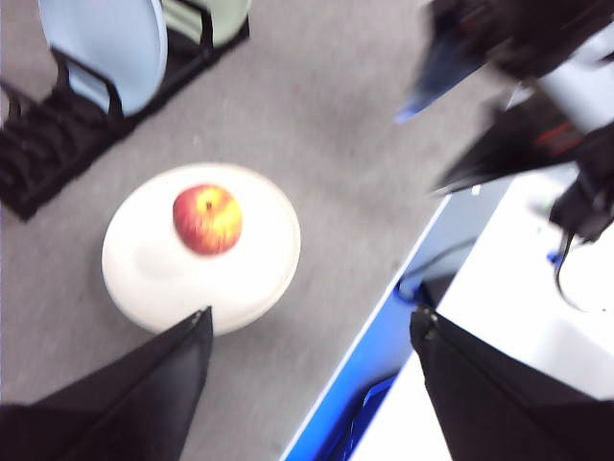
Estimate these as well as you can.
Q1. In a vertically flipped version of this photo, is the plate seen at 158,282 on the left or right?
A1. Left

Q2. Which side edge, left or right, would the plate seen at 158,282 leave the frame through if it took the shortest horizontal path out?
A2. Left

